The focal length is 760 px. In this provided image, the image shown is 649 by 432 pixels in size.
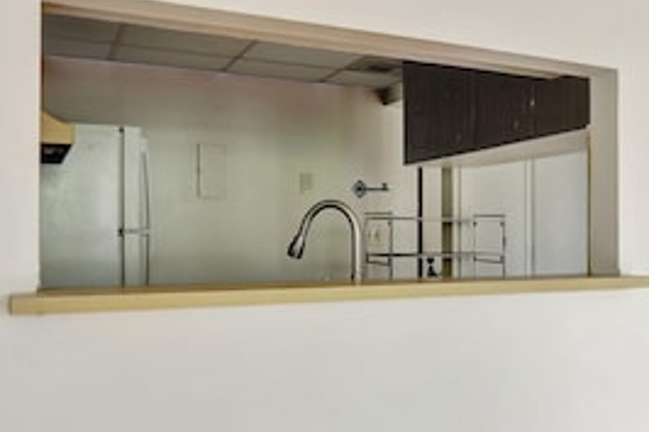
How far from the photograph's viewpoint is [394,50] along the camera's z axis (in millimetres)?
2218

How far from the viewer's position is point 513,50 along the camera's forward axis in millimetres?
2263

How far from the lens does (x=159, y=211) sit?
214 inches

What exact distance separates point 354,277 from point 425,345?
0.38m

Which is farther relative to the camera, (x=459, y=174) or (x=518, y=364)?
(x=459, y=174)

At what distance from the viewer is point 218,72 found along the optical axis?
563 centimetres

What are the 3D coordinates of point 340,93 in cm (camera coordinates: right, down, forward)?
(15, -94, 595)

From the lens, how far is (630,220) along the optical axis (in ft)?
7.99

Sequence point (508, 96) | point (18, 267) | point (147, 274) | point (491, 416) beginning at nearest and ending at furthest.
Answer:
1. point (18, 267)
2. point (491, 416)
3. point (508, 96)
4. point (147, 274)

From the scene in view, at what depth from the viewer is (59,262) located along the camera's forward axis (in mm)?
3960

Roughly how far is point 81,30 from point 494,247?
325cm

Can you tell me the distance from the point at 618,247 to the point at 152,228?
11.9ft

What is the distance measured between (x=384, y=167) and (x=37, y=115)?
14.3 feet

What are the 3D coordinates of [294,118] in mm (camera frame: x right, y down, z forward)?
(-203, -726, 5816)

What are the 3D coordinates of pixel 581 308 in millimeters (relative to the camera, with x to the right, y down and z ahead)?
(823, 296, 2341)

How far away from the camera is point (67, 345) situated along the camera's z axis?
1.74 metres

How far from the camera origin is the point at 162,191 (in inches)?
215

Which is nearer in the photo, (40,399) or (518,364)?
(40,399)

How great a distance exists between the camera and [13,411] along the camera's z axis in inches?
66.8

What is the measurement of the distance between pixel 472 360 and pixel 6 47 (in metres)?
1.41

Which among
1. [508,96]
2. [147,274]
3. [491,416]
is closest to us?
[491,416]

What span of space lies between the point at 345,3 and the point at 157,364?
3.36ft

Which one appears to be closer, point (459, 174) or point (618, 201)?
point (618, 201)
